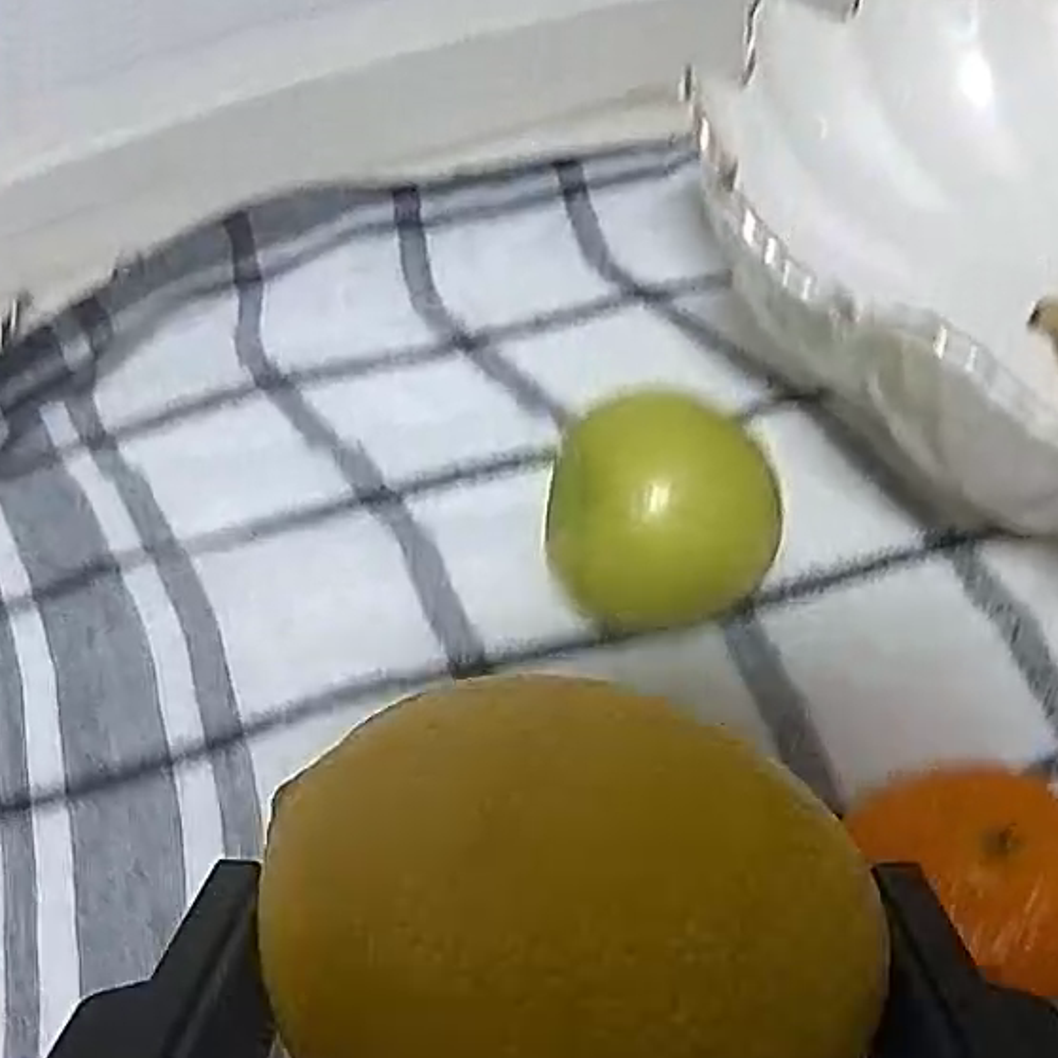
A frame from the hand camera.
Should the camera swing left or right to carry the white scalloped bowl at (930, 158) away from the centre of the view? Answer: left
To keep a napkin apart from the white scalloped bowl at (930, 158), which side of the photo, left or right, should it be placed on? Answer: left
